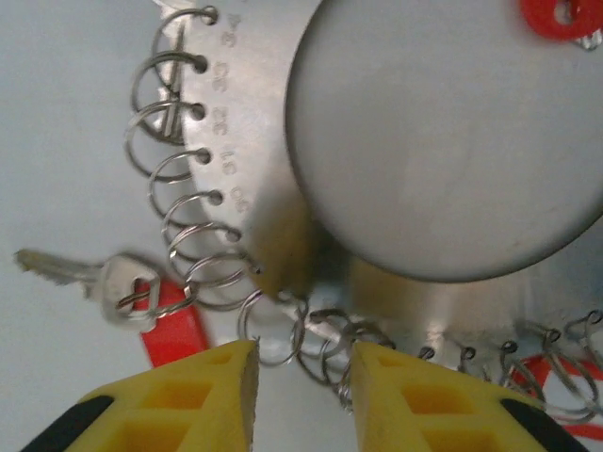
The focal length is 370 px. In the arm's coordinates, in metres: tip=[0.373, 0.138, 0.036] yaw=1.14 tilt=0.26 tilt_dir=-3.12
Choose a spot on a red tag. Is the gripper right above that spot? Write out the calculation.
Red tag: at (173, 331)
Going straight down, the gripper lands at: (312, 321)
Error right in the picture ≈ -0.045 m
Error up in the picture ≈ -0.007 m
Picture right, in the arm's axes = (cos(yaw), sin(yaw)) = (cos(1.14), sin(1.14)) = (0.418, 0.909)
Picture up, in the arm's axes = (-sin(yaw), cos(yaw)) = (-0.909, 0.418)
Move = error right × picture right + error up × picture up = -0.045 × (0.418, 0.909) + (-0.007) × (-0.909, 0.418) = (-0.012, -0.044) m
Target = tip + move = (0.373, 0.138) + (-0.012, -0.044) = (0.361, 0.094) m
Distance to move = √((-0.012)² + (-0.044)²) = 0.046 m
Lined up (within 0.02 m)? 0.046 ≥ 0.02, so no
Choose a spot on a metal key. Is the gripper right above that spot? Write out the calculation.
Metal key: at (62, 266)
Going straight down, the gripper lands at: (312, 321)
Error right in the picture ≈ -0.083 m
Error up in the picture ≈ 0.013 m
Picture right, in the arm's axes = (cos(yaw), sin(yaw)) = (cos(1.14), sin(1.14)) = (0.418, 0.909)
Picture up, in the arm's axes = (-sin(yaw), cos(yaw)) = (-0.909, 0.418)
Move = error right × picture right + error up × picture up = -0.083 × (0.418, 0.909) + 0.013 × (-0.909, 0.418) = (-0.047, -0.070) m
Target = tip + move = (0.373, 0.138) + (-0.047, -0.070) = (0.326, 0.068) m
Distance to move = √((-0.047)² + (-0.070)²) = 0.084 m
Lined up (within 0.02 m)? 0.084 ≥ 0.02, so no
